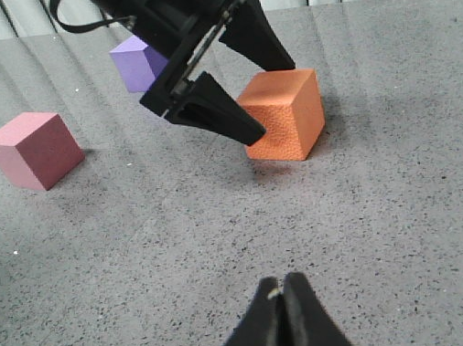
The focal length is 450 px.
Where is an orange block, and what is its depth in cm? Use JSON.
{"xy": [282, 99], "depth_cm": 37.6}
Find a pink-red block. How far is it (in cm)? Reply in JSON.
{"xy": [34, 149], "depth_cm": 45.0}
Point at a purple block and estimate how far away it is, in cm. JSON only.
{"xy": [140, 64], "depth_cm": 58.3}
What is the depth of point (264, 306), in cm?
9.4
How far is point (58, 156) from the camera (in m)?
0.473
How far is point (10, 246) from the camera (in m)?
0.408
